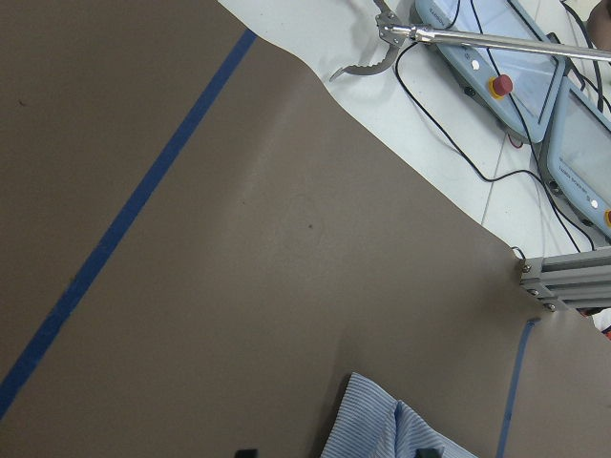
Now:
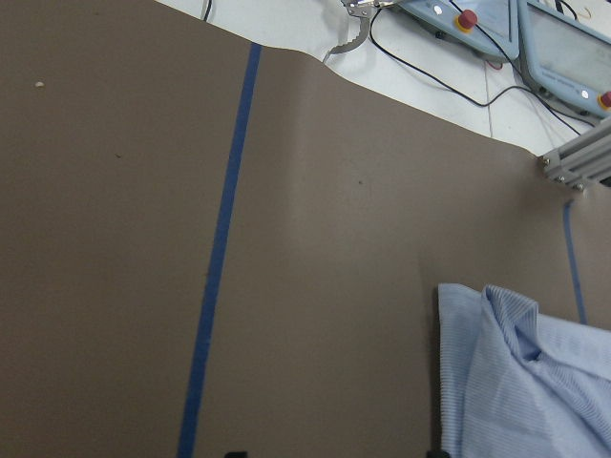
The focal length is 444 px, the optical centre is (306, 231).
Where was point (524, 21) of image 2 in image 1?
[560, 107]
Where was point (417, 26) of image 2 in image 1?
[450, 74]
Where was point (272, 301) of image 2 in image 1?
[143, 336]
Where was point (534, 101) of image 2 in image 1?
[541, 193]
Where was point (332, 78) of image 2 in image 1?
[324, 100]
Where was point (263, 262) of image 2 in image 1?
[152, 286]
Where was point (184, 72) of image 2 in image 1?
[149, 33]
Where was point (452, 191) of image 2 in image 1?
[411, 269]
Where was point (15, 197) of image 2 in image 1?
out of view
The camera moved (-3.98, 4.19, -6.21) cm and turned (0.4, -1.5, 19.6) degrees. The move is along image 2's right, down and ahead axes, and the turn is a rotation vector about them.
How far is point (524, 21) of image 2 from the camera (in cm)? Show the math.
In image 1: (560, 107)
Lens distortion: small
Without the rotation = (560, 107) rotated by (-0.4, 1.5, -19.6) degrees = (518, 28)
Shift in y = 28 - 21 = 7 px, too small to triangulate
Depth ≈ 77.9 cm
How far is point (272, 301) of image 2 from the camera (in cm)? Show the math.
In image 1: (143, 336)
Lens distortion: small
Without the rotation = (143, 336) rotated by (-0.4, 1.5, -19.6) degrees = (200, 385)
Shift in y = 385 - 301 = 84 px
Pixels from centre = 385 - 231 = 154 px
Depth = (focal length × move down - pixels from centre × move ahead) / shift = (444 × 4.19 - 154 × (-6.21)) / 84 = (1860.36 - (-956.34)) / 84 = 2816.7 / 84 = 33.5 cm
